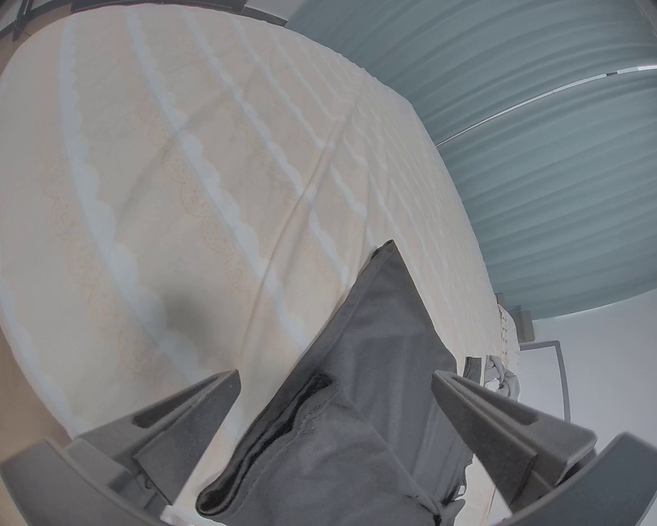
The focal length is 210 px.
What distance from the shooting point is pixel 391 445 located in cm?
17.0

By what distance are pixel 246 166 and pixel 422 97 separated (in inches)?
62.45

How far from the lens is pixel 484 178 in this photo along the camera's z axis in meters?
1.182

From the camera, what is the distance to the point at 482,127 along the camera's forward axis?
1027 mm

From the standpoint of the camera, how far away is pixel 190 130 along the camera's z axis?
12.8 cm

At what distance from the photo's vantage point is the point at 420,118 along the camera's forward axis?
3.962ft

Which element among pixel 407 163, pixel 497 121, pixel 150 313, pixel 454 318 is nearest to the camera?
pixel 150 313

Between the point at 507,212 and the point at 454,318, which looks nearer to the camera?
the point at 454,318

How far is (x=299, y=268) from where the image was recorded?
168 mm

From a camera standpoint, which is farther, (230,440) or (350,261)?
(350,261)

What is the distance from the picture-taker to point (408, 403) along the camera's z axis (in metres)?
0.205

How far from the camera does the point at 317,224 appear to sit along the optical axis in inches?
7.66

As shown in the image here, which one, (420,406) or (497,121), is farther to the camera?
(497,121)

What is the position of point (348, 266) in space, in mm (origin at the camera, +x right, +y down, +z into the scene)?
(20, 4, 208)

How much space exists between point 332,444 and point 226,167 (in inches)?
8.88

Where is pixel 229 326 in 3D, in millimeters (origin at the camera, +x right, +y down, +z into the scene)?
(-61, 38, 118)

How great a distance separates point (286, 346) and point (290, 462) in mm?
80

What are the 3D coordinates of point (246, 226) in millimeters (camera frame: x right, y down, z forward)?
(-59, -27, 144)

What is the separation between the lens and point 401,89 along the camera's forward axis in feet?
3.802

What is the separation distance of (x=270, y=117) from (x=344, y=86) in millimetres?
294

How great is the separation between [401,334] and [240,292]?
0.185 meters

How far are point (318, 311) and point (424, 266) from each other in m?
0.254

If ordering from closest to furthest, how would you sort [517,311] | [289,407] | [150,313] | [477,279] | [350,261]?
[150,313]
[289,407]
[350,261]
[477,279]
[517,311]
